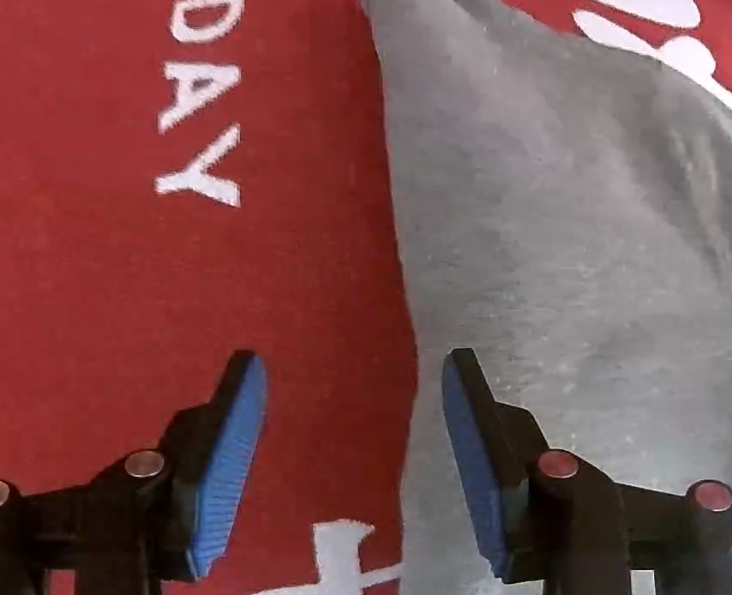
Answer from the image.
Q1. Give me the depth of the red cloth @ (9, 243).
A1. around 180 millimeters

Q2. Could you estimate how far the grey fleece garment @ (574, 243) is from the camera?
A2. around 167 millimeters

Q3. Looking at this photo, what's the depth of the spot at pixel (354, 281)?
A3. around 204 millimeters

Q4. What's the camera's distance to the spot at pixel (142, 180)?
A4. around 193 millimeters

Q5. Does the camera see the spot at pixel (635, 86) from a shorter distance than the spot at pixel (487, 322)? Answer yes or no.
A5. no

Q6. Where along the depth axis is the spot at pixel (594, 87), counting from the camera?
A6. around 196 millimeters

Q7. How distant is the grey fleece garment @ (574, 243) from the spot at pixel (487, 322)?
A7. around 43 millimeters

